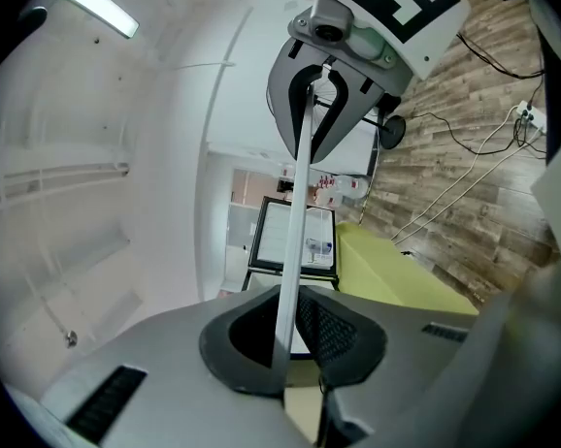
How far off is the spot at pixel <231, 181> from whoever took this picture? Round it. 3.3 m
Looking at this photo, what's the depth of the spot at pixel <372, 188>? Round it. 1.6 m
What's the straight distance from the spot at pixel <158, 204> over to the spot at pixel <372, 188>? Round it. 2.8 m
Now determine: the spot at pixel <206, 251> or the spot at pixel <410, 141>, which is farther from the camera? the spot at pixel <206, 251>
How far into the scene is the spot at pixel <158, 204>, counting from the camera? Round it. 1.7 m
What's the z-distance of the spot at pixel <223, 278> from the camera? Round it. 4.0 m
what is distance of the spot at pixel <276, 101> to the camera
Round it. 0.1 m
